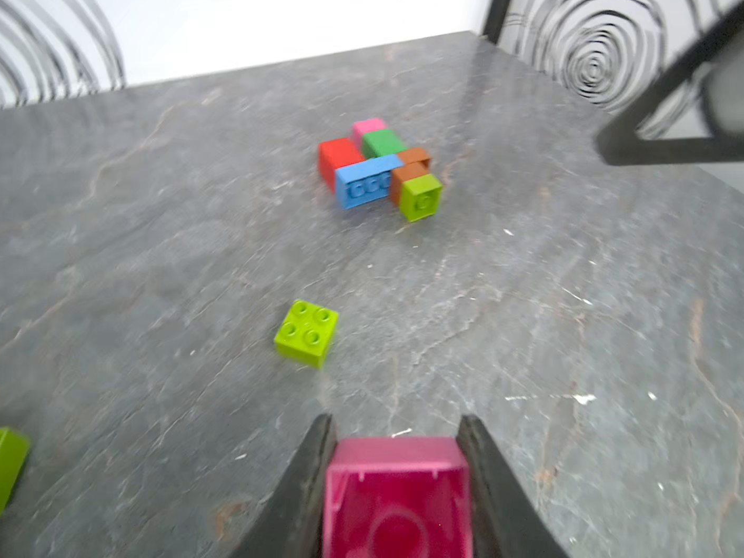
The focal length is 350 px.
Suppose a leash fixed at the camera lets a toy go as far as the pink brick seen at 398,484 at most. Could the toy get to the lime oblong brick seen at 423,188?
No

Dragging both straight at the camera, does the pink brick seen at 398,484 reach it before the lime oblong brick seen at 423,188?
Yes

A person stands across from the camera looking straight at it. To that person, is the lime oblong brick seen at 423,188 on the right or left side of the green brick seen at 303,337?
Left

If a person has spotted the lime oblong brick seen at 423,188, is looking rightward in the picture the right advice for finding the green brick seen at 303,337?
No

